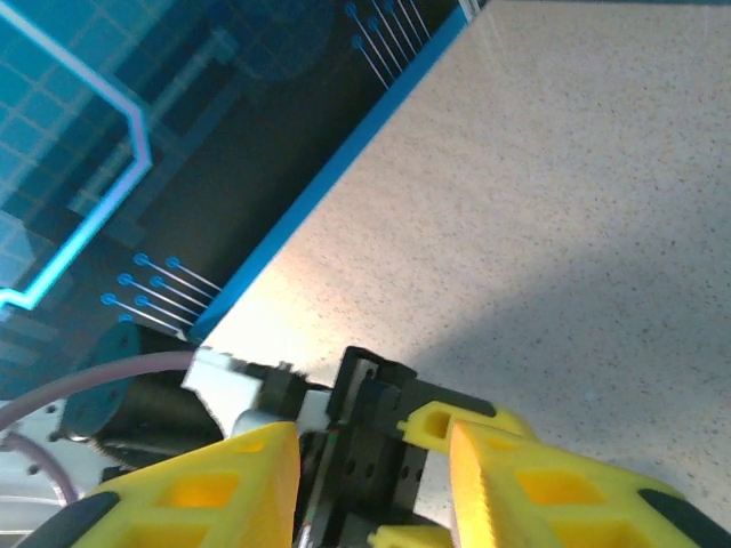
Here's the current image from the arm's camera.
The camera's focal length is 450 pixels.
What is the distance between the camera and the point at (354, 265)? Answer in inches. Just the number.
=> 22.8
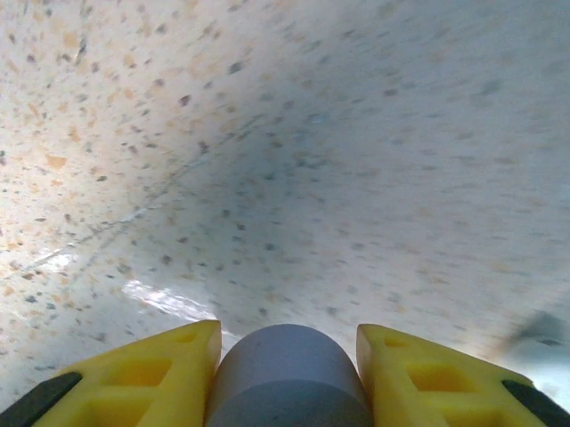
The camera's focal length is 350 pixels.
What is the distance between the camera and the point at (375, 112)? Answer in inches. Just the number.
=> 4.8
